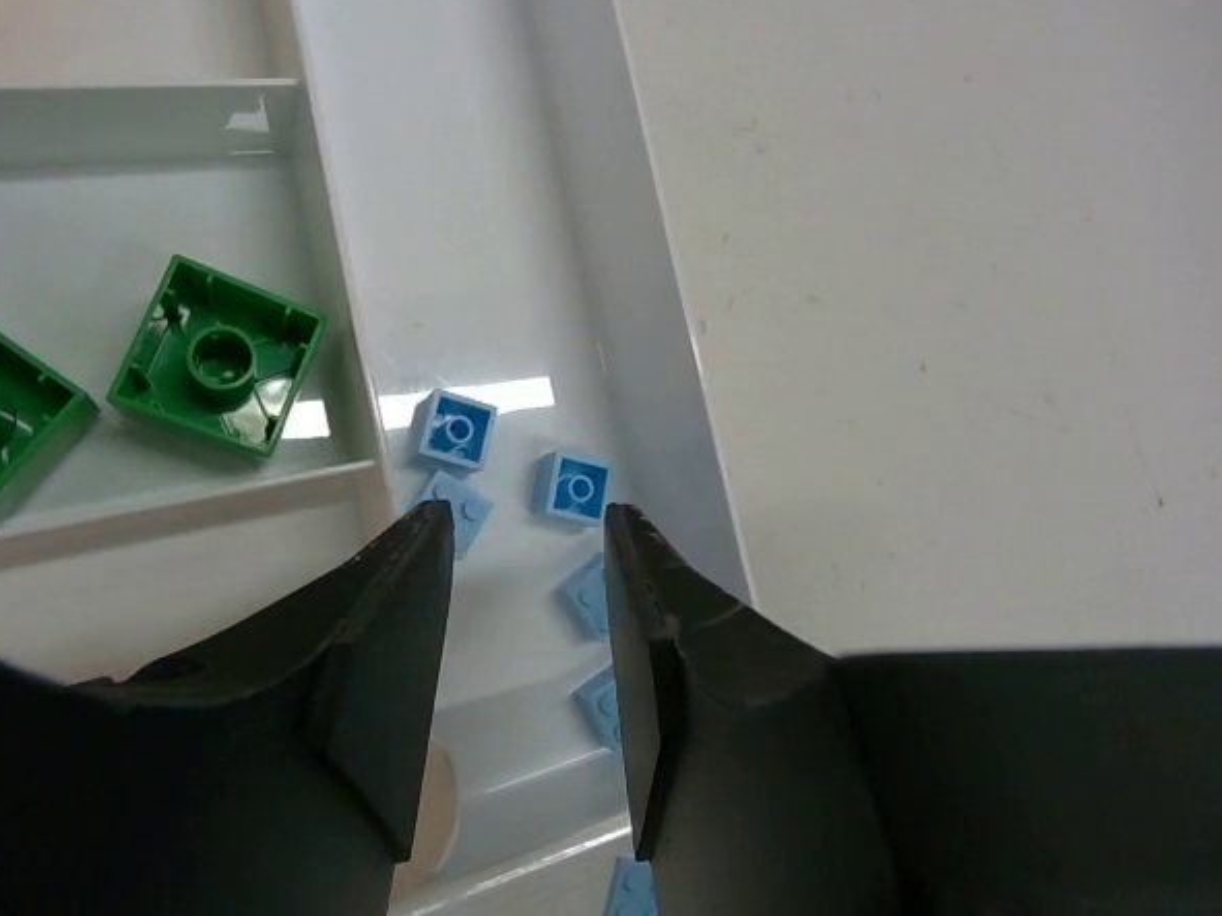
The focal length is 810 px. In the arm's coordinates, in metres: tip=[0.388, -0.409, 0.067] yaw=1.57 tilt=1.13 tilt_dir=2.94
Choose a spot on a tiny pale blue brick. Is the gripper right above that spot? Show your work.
Tiny pale blue brick: at (453, 424)
Spot straight below the gripper: (472, 536)
Error right in the image ≈ -0.005 m
Error up in the image ≈ 0.027 m
Image right, in the arm's axes = (cos(yaw), sin(yaw)) = (cos(1.57), sin(1.57)) = (0.001, 1.000)
Image up, in the arm's axes = (-sin(yaw), cos(yaw)) = (-1.000, 0.001)
Move = error right * image right + error up * image up = -0.005 * (0.001, 1.000) + 0.027 * (-1.000, 0.001) = (-0.027, -0.005) m
New position = tip + move = (0.388, -0.409) + (-0.027, -0.005) = (0.361, -0.414) m
Length of the move = sqrt((-0.027)^2 + (-0.005)^2) = 0.027 m
Lined up (within 0.02 m)? 0.027 >= 0.02, so no
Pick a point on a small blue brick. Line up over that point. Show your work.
Small blue brick: at (573, 480)
Spot straight below the gripper: (472, 536)
Error right in the image ≈ 0.025 m
Error up in the image ≈ 0.014 m
Image right, in the arm's axes = (cos(yaw), sin(yaw)) = (cos(1.57), sin(1.57)) = (0.001, 1.000)
Image up, in the arm's axes = (-sin(yaw), cos(yaw)) = (-1.000, 0.001)
Move = error right * image right + error up * image up = 0.025 * (0.001, 1.000) + 0.014 * (-1.000, 0.001) = (-0.014, 0.025) m
New position = tip + move = (0.388, -0.409) + (-0.014, 0.025) = (0.374, -0.384) m
Length of the move = sqrt((-0.014)^2 + 0.025^2) = 0.029 m
Already lined up (within 0.02 m)? 0.029 >= 0.02, so no
